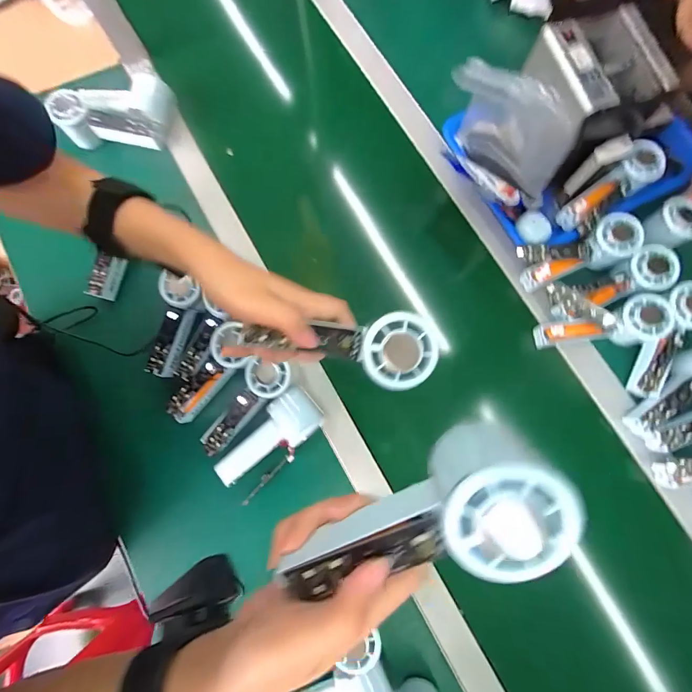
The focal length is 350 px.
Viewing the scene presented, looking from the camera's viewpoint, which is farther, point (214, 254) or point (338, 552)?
point (214, 254)

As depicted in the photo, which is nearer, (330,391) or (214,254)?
(214,254)

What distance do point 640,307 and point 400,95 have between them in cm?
48.1

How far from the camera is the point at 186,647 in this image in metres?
0.216

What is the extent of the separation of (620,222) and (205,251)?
0.509 meters

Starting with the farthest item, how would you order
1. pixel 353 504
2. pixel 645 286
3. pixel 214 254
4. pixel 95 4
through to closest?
1. pixel 95 4
2. pixel 645 286
3. pixel 214 254
4. pixel 353 504

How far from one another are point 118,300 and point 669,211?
0.769m

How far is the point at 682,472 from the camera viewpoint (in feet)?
1.377

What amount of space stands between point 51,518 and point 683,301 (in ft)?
2.590

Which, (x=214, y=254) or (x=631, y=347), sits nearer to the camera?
(x=214, y=254)

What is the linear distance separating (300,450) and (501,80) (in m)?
0.497

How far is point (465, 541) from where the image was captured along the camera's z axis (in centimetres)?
16.1

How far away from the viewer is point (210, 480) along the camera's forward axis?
476mm

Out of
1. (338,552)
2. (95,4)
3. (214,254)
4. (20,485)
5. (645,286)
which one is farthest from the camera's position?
(95,4)

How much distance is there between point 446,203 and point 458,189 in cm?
4.6

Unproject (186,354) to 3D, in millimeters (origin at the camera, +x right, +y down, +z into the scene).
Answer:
(-208, 11, 460)

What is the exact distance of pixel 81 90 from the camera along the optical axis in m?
0.532

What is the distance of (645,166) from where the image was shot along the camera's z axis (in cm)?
47.7

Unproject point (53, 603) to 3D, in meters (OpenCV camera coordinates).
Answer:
(-0.336, 0.296, 0.408)

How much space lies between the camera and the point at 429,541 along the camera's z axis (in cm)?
17.1

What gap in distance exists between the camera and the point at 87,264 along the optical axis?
1.934 ft

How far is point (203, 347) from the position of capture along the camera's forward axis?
463 mm

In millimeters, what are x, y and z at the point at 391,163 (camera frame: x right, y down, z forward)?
(123, -489, 946)
